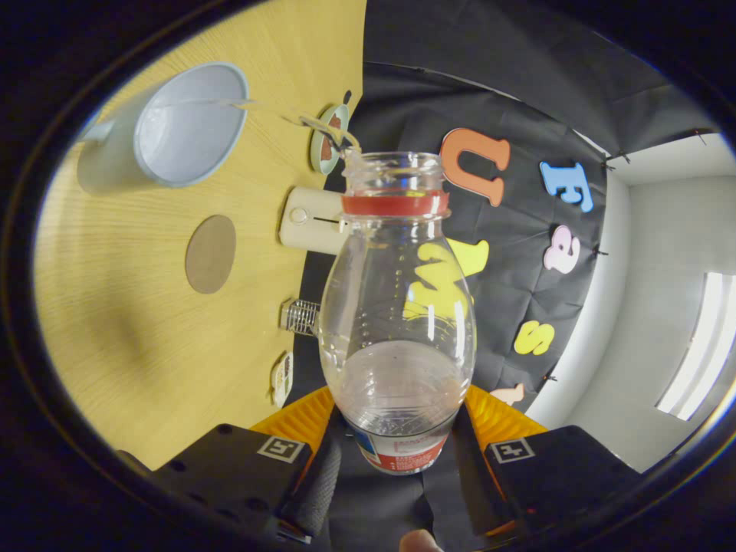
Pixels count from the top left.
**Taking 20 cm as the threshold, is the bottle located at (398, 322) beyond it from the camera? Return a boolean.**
False

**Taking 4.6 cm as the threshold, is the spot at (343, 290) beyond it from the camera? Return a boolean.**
True

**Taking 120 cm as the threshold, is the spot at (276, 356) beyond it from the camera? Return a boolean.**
False

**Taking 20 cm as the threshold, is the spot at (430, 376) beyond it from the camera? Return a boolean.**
False

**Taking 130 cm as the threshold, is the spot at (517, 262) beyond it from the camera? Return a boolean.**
False

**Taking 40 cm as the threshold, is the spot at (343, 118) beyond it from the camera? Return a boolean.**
True

